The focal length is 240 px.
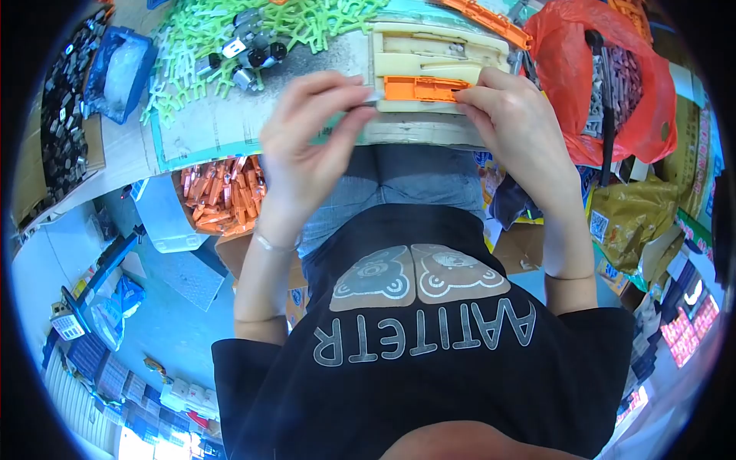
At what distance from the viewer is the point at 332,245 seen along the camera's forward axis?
35.8cm

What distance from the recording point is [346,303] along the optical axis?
0.657ft

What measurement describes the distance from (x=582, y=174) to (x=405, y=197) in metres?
0.539

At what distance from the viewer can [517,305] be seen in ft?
0.563

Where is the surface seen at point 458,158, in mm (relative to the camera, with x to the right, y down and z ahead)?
(134, -112, 340)

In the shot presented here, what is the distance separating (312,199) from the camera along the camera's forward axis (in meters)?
0.175

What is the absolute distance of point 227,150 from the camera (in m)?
0.216

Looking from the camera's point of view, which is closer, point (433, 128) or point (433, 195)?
point (433, 128)

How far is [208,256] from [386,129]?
42.05 inches

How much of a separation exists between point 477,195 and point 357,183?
0.201 metres

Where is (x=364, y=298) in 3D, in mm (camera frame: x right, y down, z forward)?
(-7, 60, 201)

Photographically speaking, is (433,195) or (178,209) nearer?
(433,195)

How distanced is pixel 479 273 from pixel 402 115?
170mm

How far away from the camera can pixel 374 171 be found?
15.93 inches

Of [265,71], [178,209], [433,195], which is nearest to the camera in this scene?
[265,71]

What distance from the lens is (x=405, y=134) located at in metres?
0.227

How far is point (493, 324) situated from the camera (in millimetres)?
173

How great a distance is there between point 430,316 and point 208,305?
4.477 feet

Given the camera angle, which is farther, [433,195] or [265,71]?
[433,195]

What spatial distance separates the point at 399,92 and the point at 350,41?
0.074 m

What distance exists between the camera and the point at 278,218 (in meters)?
0.189

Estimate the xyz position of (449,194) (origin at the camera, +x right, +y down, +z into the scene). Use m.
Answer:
(0.119, -0.055, 0.348)

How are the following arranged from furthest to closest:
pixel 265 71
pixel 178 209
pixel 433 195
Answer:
pixel 178 209, pixel 433 195, pixel 265 71
